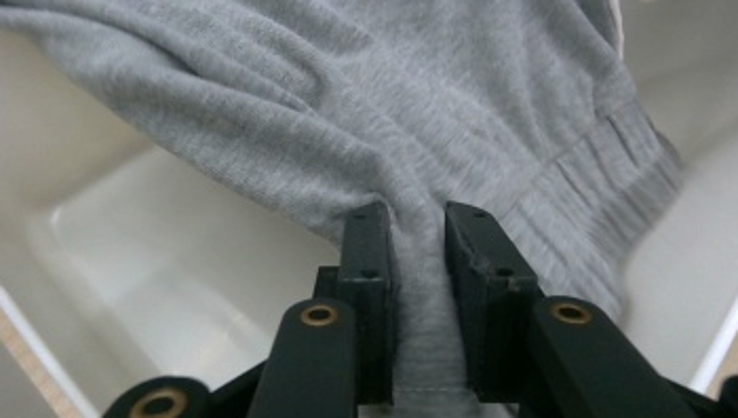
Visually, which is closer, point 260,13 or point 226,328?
point 260,13

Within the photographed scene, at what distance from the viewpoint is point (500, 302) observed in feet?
0.246

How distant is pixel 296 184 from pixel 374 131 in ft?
0.097

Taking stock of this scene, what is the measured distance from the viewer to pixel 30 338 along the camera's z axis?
0.165m

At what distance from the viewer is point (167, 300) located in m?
0.173

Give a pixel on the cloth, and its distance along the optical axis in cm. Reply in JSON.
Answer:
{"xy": [355, 91], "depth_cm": 13.7}

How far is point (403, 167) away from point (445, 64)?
0.201 ft

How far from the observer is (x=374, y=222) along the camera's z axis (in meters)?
0.098

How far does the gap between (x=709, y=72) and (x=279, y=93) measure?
0.663 ft

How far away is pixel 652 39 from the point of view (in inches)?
8.58

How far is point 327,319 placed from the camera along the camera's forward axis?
0.225 feet

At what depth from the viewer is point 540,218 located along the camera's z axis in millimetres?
148

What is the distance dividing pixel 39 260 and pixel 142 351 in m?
0.054

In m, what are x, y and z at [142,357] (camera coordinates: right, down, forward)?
(-0.080, 0.053, 0.163)

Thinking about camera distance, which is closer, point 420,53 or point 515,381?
point 515,381

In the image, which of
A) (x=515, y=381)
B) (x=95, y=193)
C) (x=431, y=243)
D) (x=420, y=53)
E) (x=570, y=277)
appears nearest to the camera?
(x=515, y=381)

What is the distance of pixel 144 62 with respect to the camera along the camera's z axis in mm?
108

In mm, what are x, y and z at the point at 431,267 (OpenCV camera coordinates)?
(13, 12, 98)
